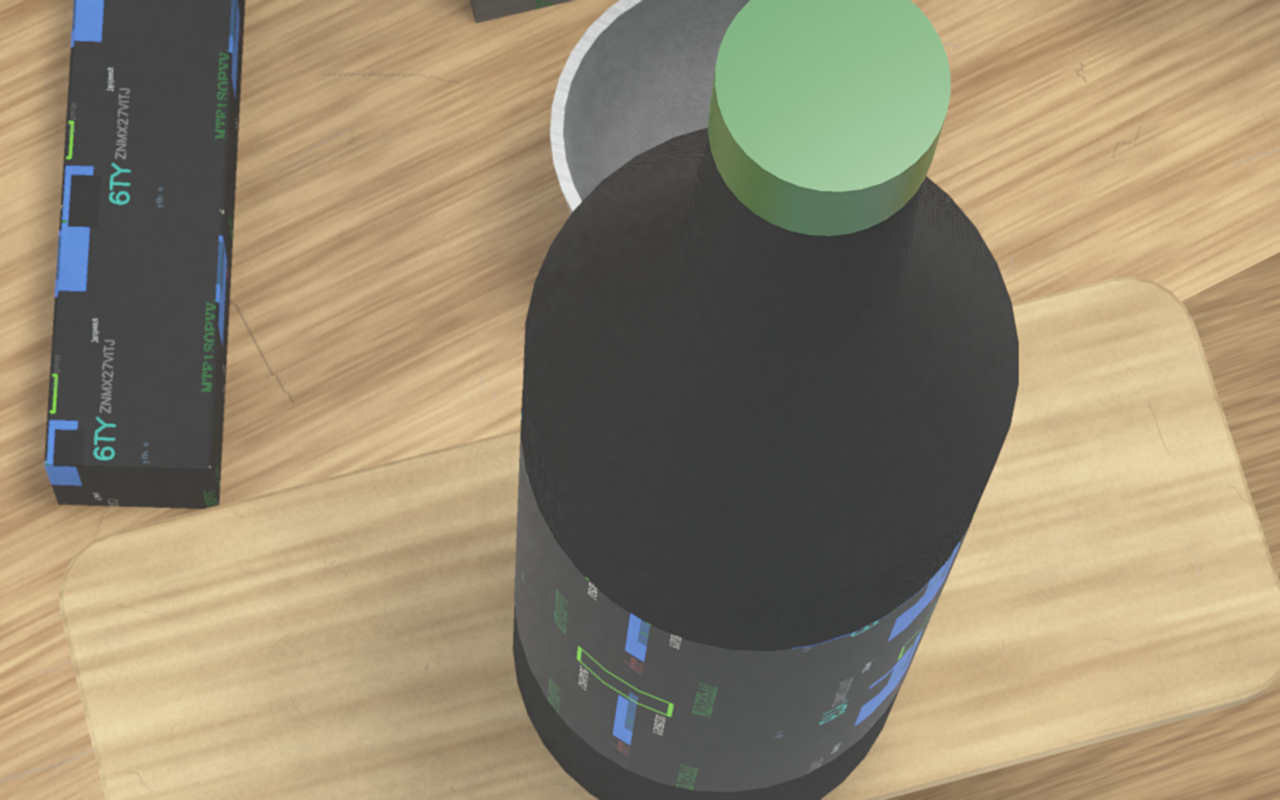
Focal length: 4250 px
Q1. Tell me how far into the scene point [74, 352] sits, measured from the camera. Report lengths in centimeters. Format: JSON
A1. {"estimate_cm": 104.9}

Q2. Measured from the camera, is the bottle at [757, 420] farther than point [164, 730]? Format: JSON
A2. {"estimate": false}

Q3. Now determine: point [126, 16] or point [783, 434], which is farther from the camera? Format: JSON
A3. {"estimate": "point [126, 16]"}

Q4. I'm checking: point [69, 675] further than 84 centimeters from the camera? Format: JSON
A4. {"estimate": true}

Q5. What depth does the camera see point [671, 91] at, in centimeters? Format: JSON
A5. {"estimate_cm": 107.1}

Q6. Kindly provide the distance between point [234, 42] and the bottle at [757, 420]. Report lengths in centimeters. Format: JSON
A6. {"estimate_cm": 49.7}

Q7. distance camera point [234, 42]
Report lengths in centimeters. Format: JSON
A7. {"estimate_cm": 108.1}

